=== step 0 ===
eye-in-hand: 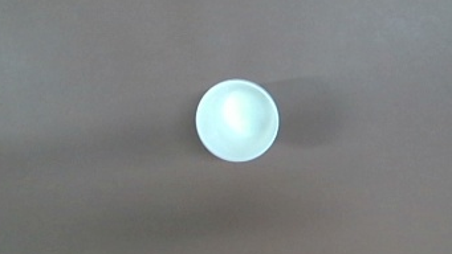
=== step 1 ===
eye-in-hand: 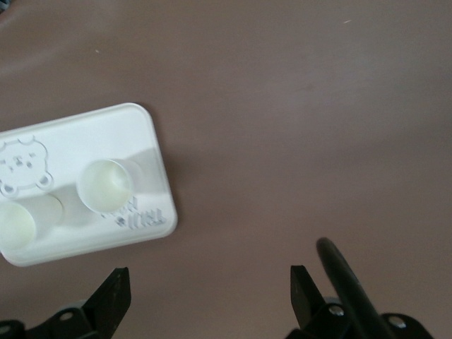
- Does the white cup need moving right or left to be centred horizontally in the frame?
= right
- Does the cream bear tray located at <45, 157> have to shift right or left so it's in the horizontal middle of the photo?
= right
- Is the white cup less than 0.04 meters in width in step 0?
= no
